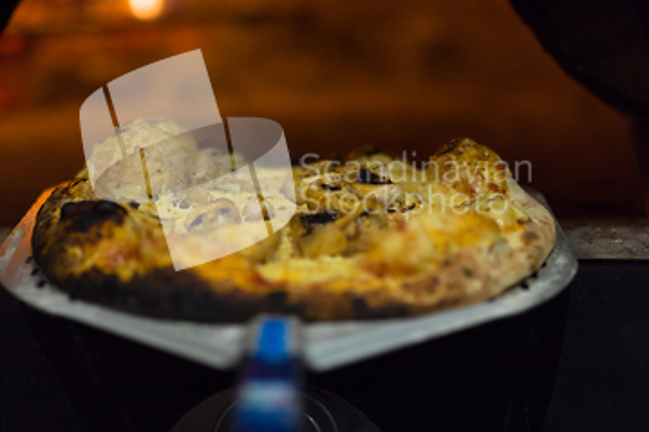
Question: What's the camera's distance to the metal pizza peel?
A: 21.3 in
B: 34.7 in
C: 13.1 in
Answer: C

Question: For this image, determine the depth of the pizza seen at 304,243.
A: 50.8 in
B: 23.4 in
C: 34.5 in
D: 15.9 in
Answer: D

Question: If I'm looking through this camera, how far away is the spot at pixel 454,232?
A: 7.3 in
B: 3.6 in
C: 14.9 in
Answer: C

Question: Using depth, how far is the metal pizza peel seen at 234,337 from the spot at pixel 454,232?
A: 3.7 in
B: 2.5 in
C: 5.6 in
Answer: C

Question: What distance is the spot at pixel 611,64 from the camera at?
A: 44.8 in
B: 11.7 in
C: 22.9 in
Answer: C

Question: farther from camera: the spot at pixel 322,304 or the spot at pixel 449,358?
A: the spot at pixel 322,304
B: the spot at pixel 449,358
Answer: B

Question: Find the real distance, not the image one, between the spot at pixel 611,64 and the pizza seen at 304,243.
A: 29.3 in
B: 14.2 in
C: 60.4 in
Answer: B

